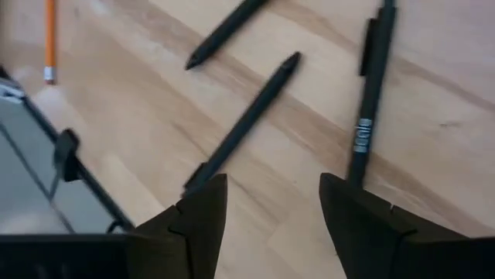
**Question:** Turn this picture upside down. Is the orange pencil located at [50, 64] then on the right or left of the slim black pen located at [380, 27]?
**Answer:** right

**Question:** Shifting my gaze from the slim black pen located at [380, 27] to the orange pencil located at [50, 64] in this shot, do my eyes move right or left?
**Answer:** left

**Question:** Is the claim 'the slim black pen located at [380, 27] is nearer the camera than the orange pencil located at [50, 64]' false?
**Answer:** no

